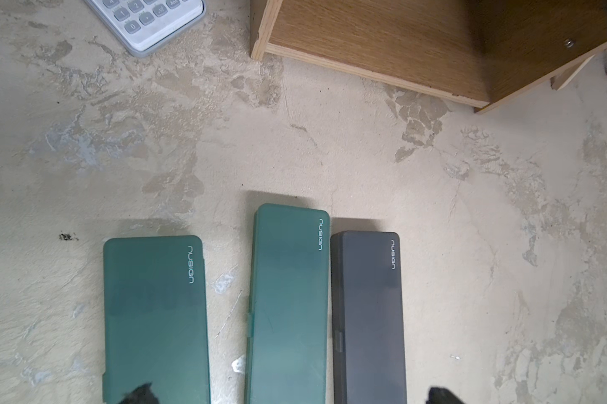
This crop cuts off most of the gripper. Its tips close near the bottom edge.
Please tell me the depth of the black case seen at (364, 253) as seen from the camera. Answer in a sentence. In camera coordinates, the black case seen at (364, 253) has a depth of 27.1 cm.
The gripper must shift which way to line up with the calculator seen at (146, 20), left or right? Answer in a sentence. For alignment with the calculator seen at (146, 20), the direction of travel is left.
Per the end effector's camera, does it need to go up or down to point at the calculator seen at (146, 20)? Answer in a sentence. In the wrist camera image, pointing straight at the calculator seen at (146, 20) requires the gripper to move up.
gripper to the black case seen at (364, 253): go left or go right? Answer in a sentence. The black case seen at (364, 253) lies to the gripper's right.
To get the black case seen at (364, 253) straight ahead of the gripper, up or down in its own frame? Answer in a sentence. For pointing at the black case seen at (364, 253), the required vertical shift in the tool frame is down.
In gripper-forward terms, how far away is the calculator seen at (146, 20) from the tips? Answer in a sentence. The remaining forward travel before the fingers are even with the calculator seen at (146, 20) is 21.7 cm.
